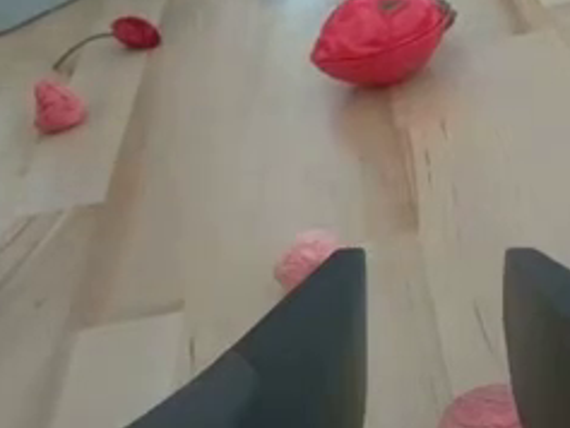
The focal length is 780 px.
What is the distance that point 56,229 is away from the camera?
14.30 inches

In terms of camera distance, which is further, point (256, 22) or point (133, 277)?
point (256, 22)

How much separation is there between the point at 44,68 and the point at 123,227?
0.194 metres

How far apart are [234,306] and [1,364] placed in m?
0.089

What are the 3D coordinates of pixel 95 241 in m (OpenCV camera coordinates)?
(-0.081, 0.011, 0.350)

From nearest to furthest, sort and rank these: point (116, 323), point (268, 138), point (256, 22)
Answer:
1. point (116, 323)
2. point (268, 138)
3. point (256, 22)

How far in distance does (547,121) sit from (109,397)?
0.698 ft

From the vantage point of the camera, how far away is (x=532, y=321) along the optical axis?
89mm

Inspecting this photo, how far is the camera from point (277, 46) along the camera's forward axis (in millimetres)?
450

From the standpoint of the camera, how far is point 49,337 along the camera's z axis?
31.1 centimetres

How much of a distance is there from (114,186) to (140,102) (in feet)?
0.251

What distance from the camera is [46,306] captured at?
0.326 meters

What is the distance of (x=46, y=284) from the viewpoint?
33.5 cm

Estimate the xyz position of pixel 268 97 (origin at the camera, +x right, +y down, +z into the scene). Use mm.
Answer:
(-8, -62, 409)

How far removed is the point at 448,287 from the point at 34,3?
16.07 inches

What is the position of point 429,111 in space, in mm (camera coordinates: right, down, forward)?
(69, -49, 365)

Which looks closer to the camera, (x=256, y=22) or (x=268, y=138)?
(x=268, y=138)

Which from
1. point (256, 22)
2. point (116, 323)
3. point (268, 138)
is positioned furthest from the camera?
point (256, 22)

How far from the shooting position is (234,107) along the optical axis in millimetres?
410

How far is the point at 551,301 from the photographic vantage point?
0.084 meters

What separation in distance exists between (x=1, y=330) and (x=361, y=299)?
0.260 m

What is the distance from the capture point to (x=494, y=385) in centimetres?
24.2

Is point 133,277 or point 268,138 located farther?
point 268,138
